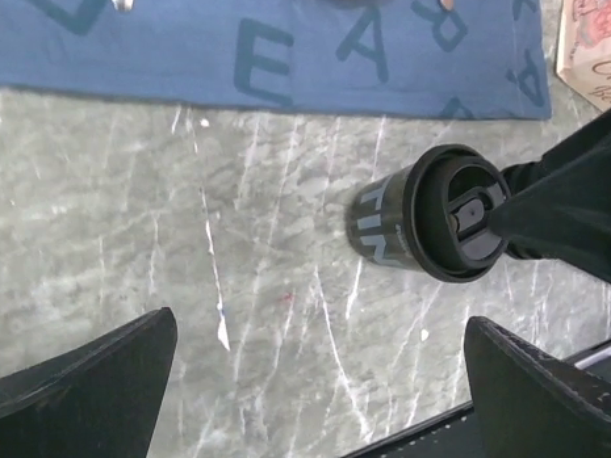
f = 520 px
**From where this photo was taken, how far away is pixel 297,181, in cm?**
38 cm

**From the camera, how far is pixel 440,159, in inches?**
13 in

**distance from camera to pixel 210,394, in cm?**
34 cm

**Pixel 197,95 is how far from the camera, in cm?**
34 cm

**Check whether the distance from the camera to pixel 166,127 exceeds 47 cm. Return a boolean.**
False

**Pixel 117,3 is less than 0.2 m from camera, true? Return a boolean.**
False

